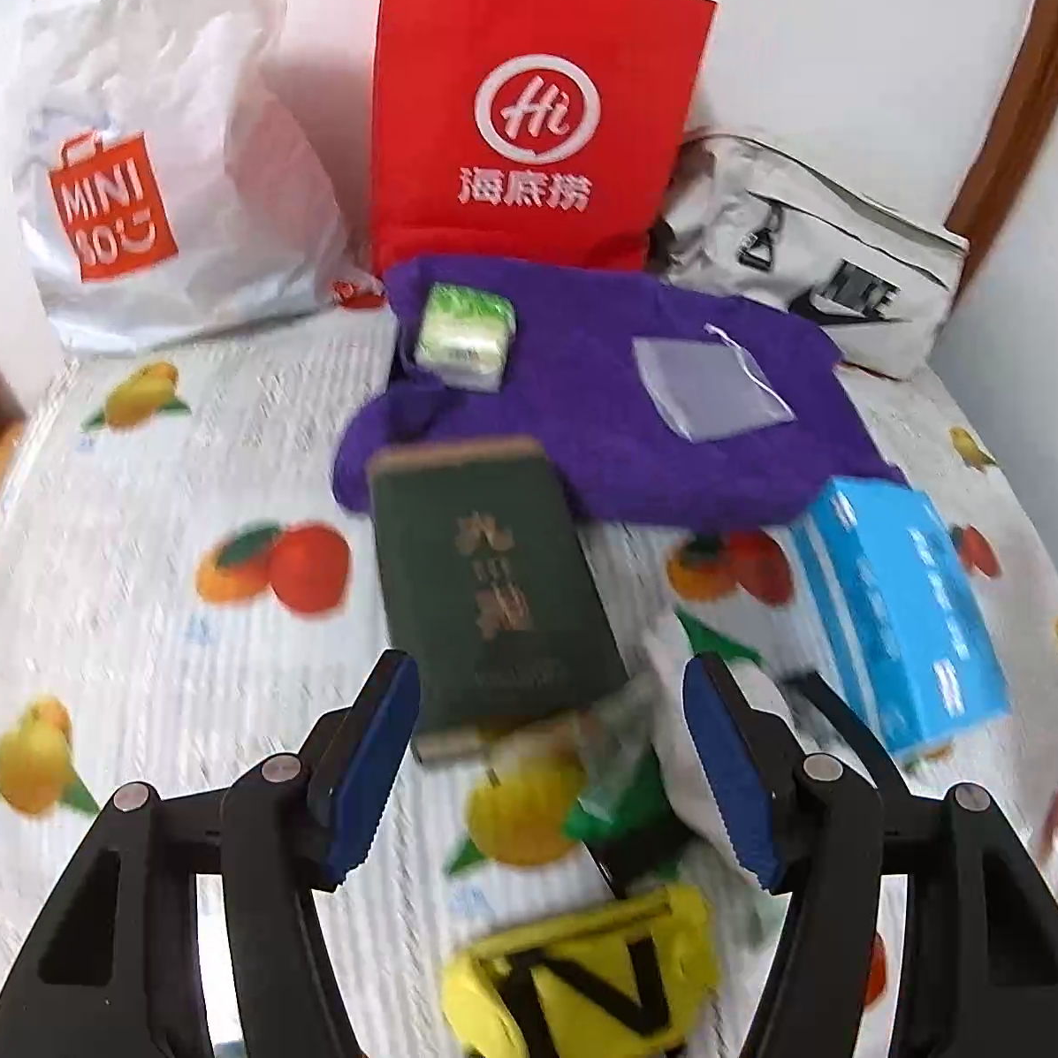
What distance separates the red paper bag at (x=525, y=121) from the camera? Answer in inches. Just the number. 11.8
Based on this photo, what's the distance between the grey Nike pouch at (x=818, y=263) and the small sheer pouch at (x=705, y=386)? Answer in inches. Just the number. 7.1
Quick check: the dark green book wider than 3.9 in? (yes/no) No
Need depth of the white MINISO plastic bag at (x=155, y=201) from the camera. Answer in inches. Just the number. 8.1
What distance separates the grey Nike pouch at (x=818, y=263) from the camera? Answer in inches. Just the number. 15.4
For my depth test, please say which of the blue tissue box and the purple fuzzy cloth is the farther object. purple fuzzy cloth
